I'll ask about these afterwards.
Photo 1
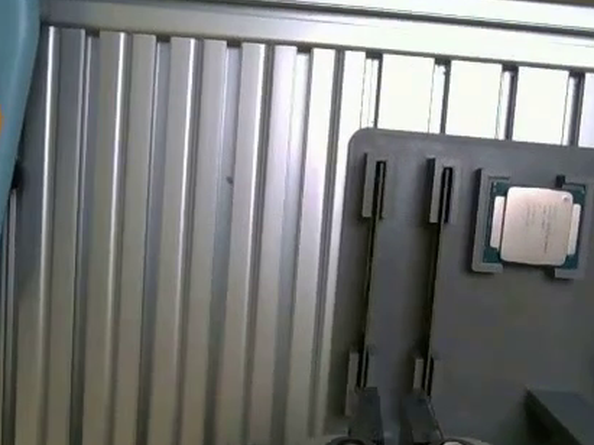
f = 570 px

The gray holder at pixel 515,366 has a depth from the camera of 32.2 centimetres.
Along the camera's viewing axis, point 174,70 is 33.4 centimetres out.
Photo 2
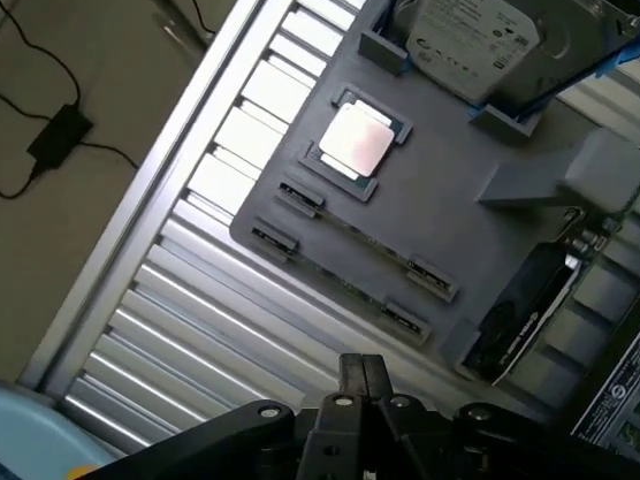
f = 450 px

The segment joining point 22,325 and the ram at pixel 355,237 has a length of 127.5 centimetres.
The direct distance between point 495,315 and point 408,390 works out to 9.3 centimetres.
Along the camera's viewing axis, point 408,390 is 33.9 centimetres out.
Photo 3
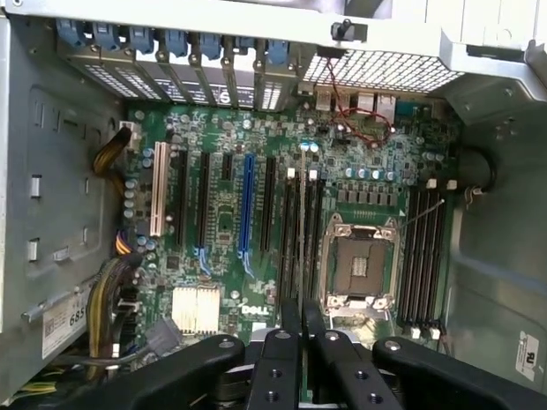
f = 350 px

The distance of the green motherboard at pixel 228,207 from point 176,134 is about 8.5 centimetres.
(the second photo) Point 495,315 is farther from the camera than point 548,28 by 9.3 centimetres.
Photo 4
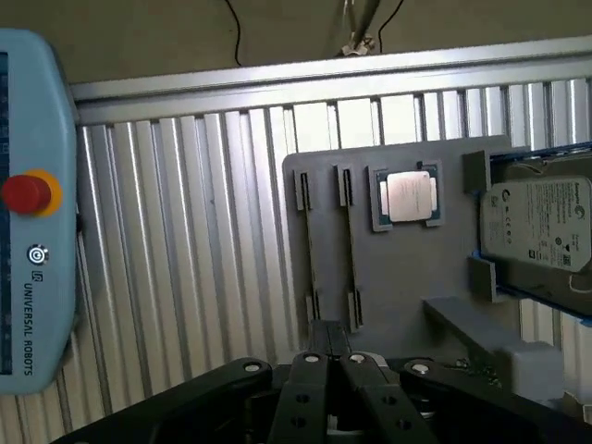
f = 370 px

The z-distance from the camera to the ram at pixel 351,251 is 33.1 centimetres.
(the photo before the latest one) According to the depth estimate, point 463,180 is 34.1 centimetres from the camera.
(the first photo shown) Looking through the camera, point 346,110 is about 33.0 centimetres away.
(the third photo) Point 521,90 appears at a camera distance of 21.6 centimetres.
